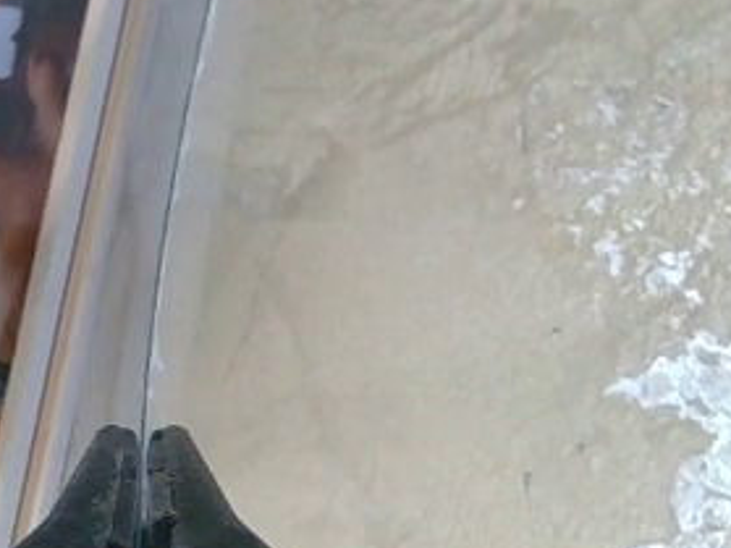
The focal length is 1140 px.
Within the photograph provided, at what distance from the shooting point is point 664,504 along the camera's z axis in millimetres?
217

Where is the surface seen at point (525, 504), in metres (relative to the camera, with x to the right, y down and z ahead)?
(0.032, 0.047, 0.240)

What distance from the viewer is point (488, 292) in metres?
0.26

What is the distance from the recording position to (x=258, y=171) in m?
0.34

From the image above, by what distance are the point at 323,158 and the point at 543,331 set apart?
9.4 centimetres

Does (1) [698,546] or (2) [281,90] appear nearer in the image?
(1) [698,546]

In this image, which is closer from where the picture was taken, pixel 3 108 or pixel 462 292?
pixel 462 292

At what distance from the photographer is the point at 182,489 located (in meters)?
0.12

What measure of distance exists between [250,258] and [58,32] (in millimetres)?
191

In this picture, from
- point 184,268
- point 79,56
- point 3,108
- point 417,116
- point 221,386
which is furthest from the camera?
point 3,108

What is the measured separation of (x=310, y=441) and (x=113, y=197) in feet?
0.49

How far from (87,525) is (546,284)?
16.1 centimetres

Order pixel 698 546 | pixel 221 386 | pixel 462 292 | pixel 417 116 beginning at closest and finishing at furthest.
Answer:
1. pixel 698 546
2. pixel 462 292
3. pixel 417 116
4. pixel 221 386

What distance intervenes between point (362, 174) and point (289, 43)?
6.1cm

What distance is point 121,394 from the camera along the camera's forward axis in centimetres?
37.5

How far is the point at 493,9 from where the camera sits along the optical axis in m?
0.28

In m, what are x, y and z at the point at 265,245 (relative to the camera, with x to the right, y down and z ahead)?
(-0.029, -0.008, 0.327)

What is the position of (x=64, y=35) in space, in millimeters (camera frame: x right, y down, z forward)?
(-125, -99, 464)

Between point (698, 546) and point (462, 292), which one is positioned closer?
point (698, 546)

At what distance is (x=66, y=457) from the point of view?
1.287 ft

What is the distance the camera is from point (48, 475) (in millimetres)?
391

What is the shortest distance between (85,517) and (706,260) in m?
0.15

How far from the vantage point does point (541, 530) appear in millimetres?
236
